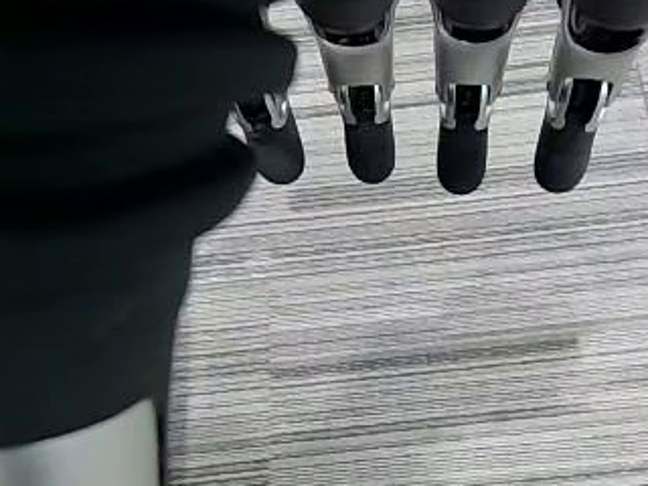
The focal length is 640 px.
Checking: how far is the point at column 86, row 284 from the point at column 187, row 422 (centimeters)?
My estimate is 63.9 centimeters.

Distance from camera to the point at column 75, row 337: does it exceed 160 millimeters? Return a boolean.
false

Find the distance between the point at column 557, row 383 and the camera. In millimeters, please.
About 597 millimeters.

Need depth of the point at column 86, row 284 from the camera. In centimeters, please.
6.6 centimeters, roughly.

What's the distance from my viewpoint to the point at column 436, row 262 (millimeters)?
Somewhere near 686 millimeters.

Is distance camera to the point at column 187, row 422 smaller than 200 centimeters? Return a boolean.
true

